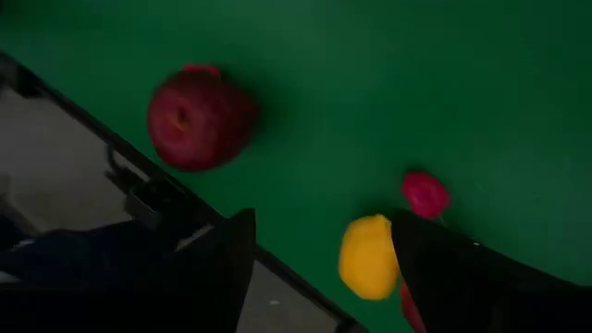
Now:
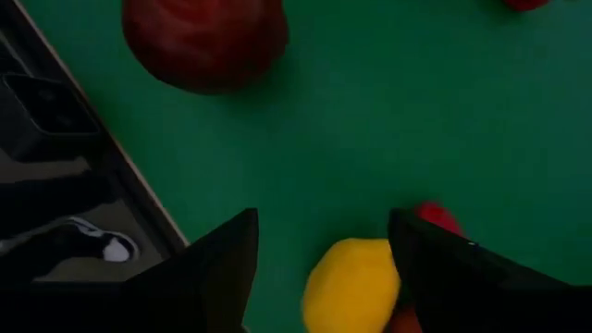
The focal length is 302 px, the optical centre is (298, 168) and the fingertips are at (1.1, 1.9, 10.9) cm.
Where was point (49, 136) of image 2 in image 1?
[162, 215]
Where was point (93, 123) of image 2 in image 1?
[184, 193]
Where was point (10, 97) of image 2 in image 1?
[138, 201]
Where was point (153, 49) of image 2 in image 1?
[175, 163]
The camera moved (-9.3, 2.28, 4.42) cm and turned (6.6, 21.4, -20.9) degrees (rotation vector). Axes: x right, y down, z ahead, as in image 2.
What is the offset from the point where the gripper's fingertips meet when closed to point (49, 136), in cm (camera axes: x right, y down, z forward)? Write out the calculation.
In image 1: (162, 215)
Lens distortion: small
Corrected for the turn = (162, 215) rotated by (-6.6, -21.4, 20.9) degrees = (-33, 177)
Disparity in x = -33 - 49 = -82 px
Pixels from centre = -33 - 298 = -331 px
Depth = (focal length * move right - pixels from centre * move ahead) / disparity = (302 * (-9.3) - (-331) * 4.42) / (-82) = (-2808.6 - (-1463.02)) / (-82) = -1345.58 / (-82) = 16.4 cm
Right of the camera ~ -13.7 cm
Down from the camera ~ -1.8 cm
From the fingertips = (right, down, depth) - fingertips = (-13.7, -1.8, 16.4) - (1.1, 1.9, 10.9) = (-14.8, -3.7, 5.5) cm
Between the fingers? no
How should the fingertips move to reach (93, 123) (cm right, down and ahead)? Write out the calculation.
In image 1: (184, 193)
Lens distortion: small
Corrected for the turn = (184, 193) rotated by (-6.6, -21.4, 20.9) degrees = (17, 161)
Disparity in x = 17 - 93 = -76 px
Pixels from centre = 17 - 298 = -281 px
Depth = (focal length * move right - pixels from centre * move ahead) / disparity = (302 * (-9.3) - (-281) * 4.42) / (-76) = (-2808.6 - (-1242.02)) / (-76) = -1566.58 / (-76) = 20.6 cm
Right of the camera = (x - centre x) * depth / focal length = (93 - 298) * 20.6 / 302 = -14.0 cm
Down from the camera = (y - centre y) * depth / focal length = (123 - 168) * 20.6 / 302 = -3.1 cm
From the fingertips = (right, down, depth) - fingertips = (-14.0, -3.1, 20.6) - (1.1, 1.9, 10.9) = (-15.1, -5.0, 9.7) cm
Between the fingers? no
